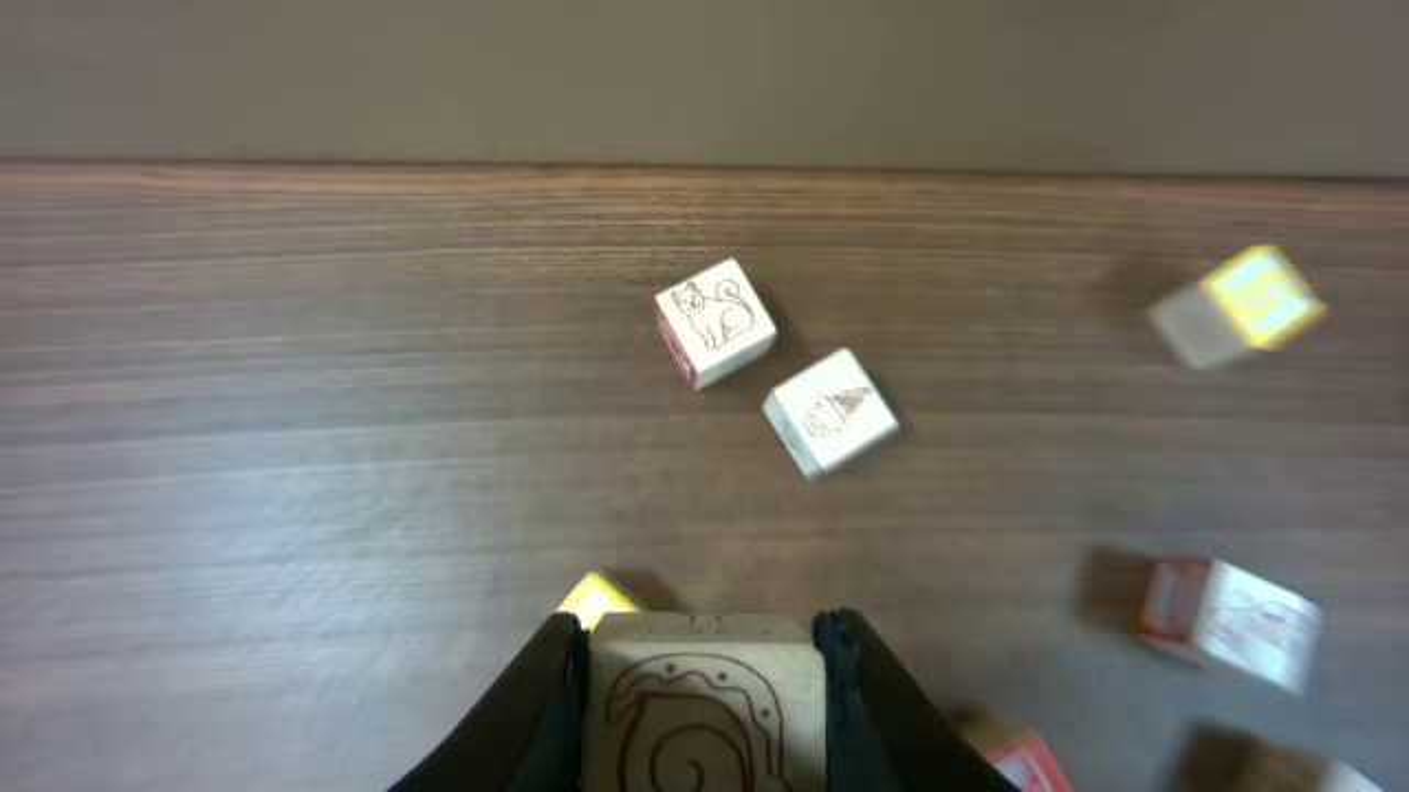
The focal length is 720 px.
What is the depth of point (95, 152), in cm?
26.1
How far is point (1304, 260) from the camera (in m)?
0.279
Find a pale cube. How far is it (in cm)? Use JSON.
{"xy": [707, 691], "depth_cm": 8.5}
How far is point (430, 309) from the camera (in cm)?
26.2
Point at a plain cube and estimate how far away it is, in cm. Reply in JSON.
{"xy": [1220, 617], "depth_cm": 22.0}
